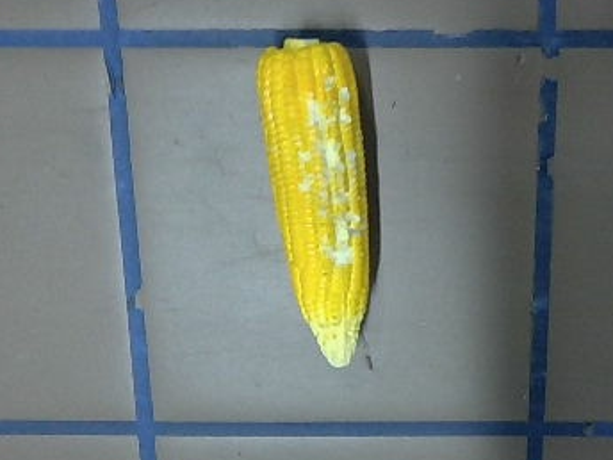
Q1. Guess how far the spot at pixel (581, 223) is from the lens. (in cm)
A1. 40.0

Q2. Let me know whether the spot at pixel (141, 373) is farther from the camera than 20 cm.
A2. yep

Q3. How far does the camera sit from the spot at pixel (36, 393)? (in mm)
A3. 463

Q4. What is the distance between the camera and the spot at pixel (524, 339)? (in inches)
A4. 16.8

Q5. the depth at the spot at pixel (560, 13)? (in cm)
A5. 36.5

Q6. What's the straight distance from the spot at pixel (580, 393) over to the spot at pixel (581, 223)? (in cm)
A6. 9.8

